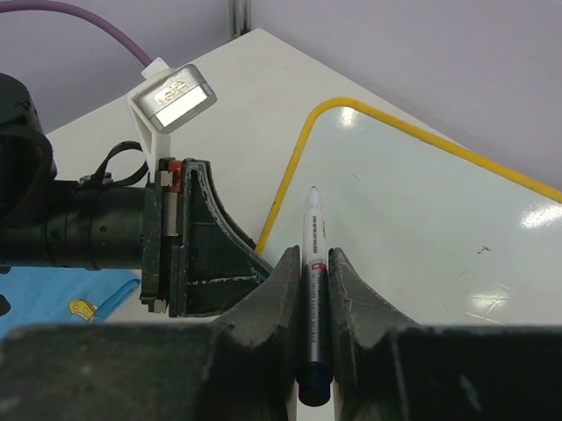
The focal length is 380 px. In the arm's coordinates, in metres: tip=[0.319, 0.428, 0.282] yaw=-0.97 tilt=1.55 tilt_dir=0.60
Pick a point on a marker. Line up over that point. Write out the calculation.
Marker: at (313, 218)
Spot straight below the gripper: (315, 254)
Offset right in the picture ≈ 0.000 m
Offset up in the picture ≈ 0.027 m
Picture right, in the arm's axes = (cos(yaw), sin(yaw)) = (cos(-0.97), sin(-0.97)) = (0.565, -0.825)
Picture up, in the arm's axes = (-sin(yaw), cos(yaw)) = (0.825, 0.565)
Move = offset right × picture right + offset up × picture up = 0.000 × (0.565, -0.825) + 0.027 × (0.825, 0.565) = (0.022, 0.015) m
Target = tip + move = (0.319, 0.428) + (0.022, 0.015) = (0.341, 0.443) m
Length of the move = √(0.022² + 0.015²) = 0.027 m
Lined up to begin with (within 0.02 m)? 0.027 ≥ 0.02, so no
